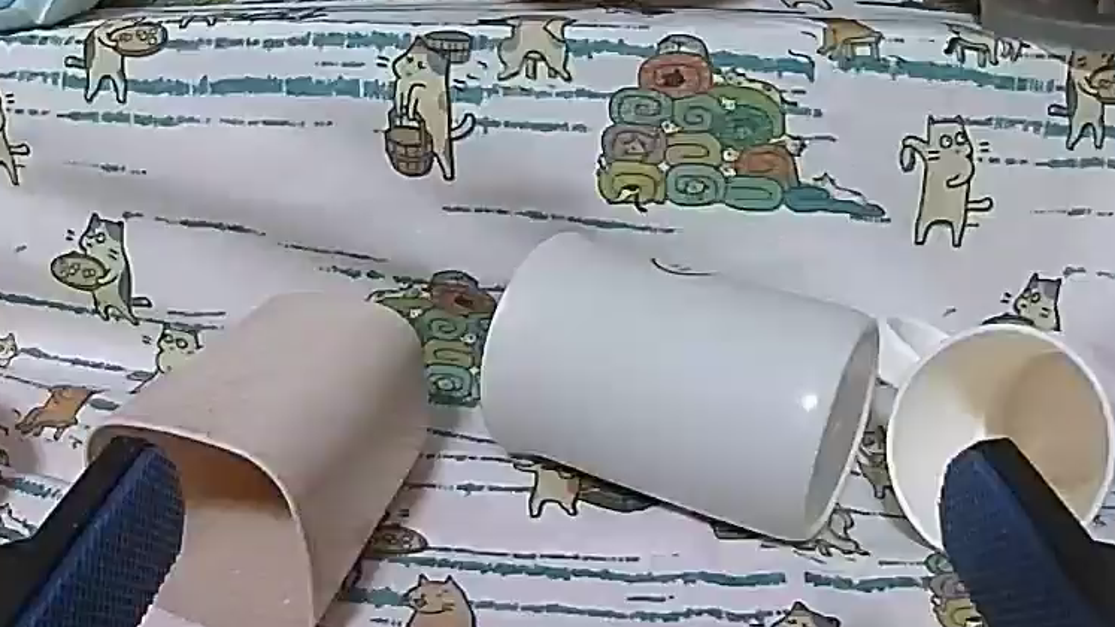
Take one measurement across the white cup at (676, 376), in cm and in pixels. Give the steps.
Real size ≈ 7.3 cm
Opposite edges: (638, 492), (710, 277)
Apparent size = √((710 - 638)² + (492 - 277)²) = 227 px
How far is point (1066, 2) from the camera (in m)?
0.317
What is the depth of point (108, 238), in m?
0.358
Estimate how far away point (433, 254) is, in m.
0.354
